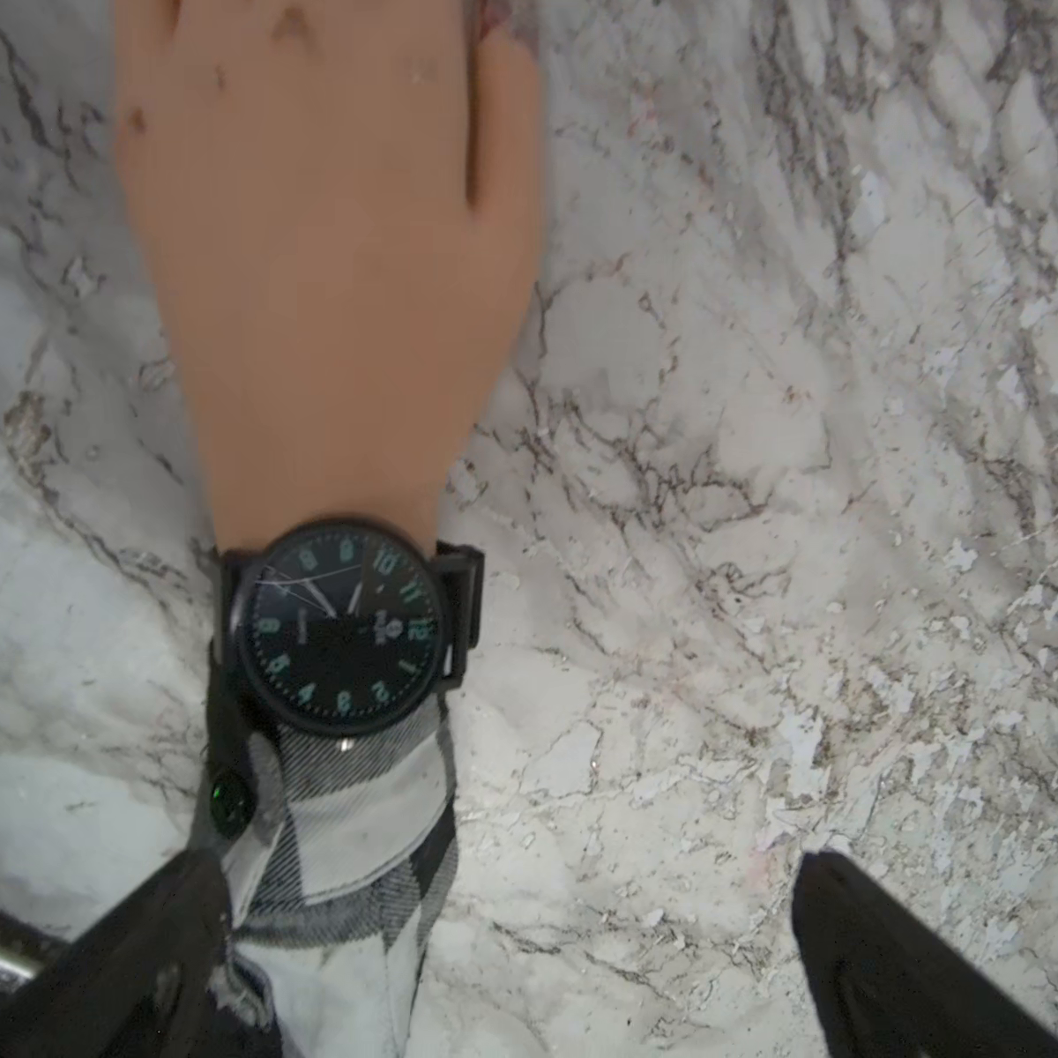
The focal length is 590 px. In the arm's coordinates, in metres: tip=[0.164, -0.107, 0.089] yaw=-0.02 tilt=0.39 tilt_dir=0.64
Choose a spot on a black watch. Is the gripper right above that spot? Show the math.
Black watch: at (350, 619)
Going straight down, the gripper lands at: (442, 732)
Gap right in the image ≈ -0.019 m
Gap up in the image ≈ 0.030 m
Image right, in the arm's axes = (cos(yaw), sin(yaw)) = (cos(-0.02), sin(-0.02)) = (1.000, -0.020)
Image up, in the arm's axes = (-sin(yaw), cos(yaw)) = (0.020, 1.000)
Move = gap right × image right + gap up × image up = -0.019 × (1.000, -0.020) + 0.030 × (0.020, 1.000) = (-0.018, 0.030) m
New position = tip + move = (0.164, -0.107) + (-0.018, 0.030) = (0.146, -0.077) m
Distance to move = √((-0.018)² + 0.030²) = 0.035 m
Lined up (within 0.02 m)? 0.035 ≥ 0.02, so no
